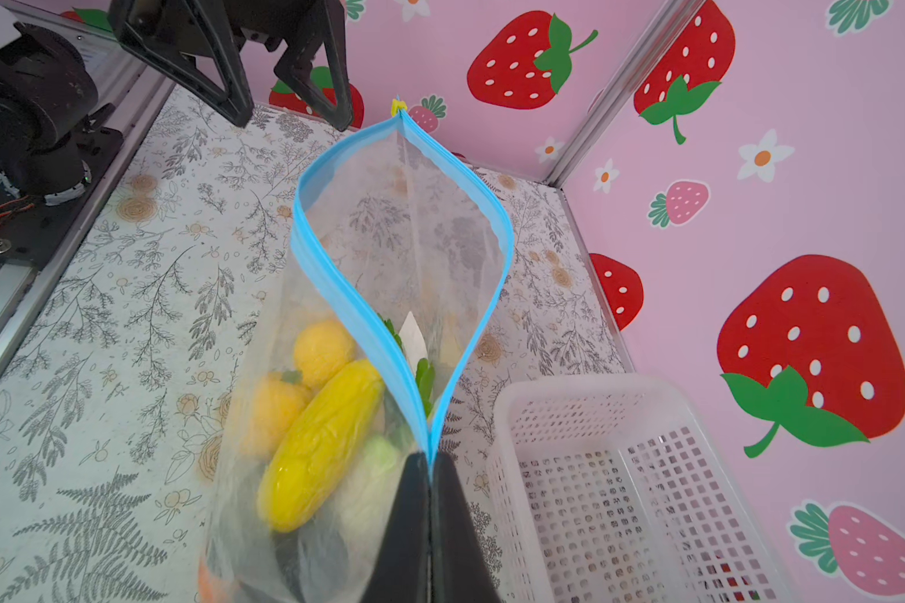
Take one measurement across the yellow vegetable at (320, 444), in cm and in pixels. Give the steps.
Real span ≈ 4.8 cm
Endpoints: (292, 426), (350, 464)
Span in pixels = √((350 − 292)² + (464 − 426)²) = 69 px
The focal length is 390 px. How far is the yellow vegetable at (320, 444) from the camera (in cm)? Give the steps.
Distance = focal length × real span / span in pixels = 390 × 4.8 / 69 = 27.1 cm
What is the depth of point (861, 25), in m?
0.432
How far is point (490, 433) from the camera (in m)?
0.454
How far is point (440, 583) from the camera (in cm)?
6.0
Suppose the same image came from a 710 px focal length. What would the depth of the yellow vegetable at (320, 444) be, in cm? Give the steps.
Distance = focal length × real span / span in pixels = 710 × 4.8 / 69 = 49.4 cm
